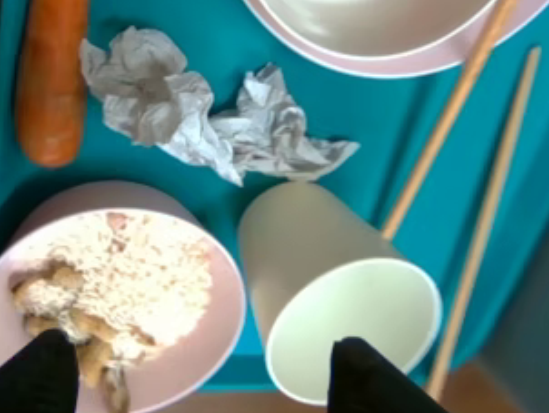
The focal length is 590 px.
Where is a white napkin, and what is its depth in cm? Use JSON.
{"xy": [157, 97], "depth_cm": 21.4}
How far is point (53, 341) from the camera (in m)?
0.087
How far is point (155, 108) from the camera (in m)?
0.209
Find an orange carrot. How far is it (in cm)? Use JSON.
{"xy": [51, 88], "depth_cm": 23.1}
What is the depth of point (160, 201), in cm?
27.0
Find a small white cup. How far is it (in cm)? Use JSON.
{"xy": [375, 284], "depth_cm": 26.4}
